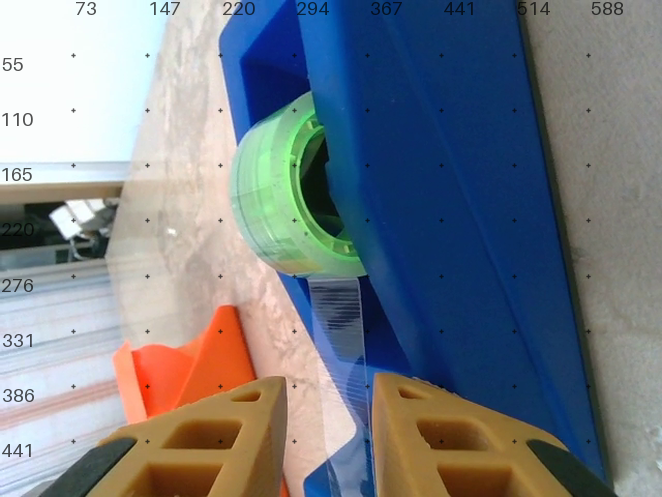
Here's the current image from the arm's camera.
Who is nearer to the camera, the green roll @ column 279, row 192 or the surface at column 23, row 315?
green roll @ column 279, row 192
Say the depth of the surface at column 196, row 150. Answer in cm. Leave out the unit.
34.0
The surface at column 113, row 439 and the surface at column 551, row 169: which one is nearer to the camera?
surface at column 113, row 439
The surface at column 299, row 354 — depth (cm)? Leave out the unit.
24.3
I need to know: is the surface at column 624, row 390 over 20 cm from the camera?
no
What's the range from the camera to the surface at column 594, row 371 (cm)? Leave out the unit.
11.1
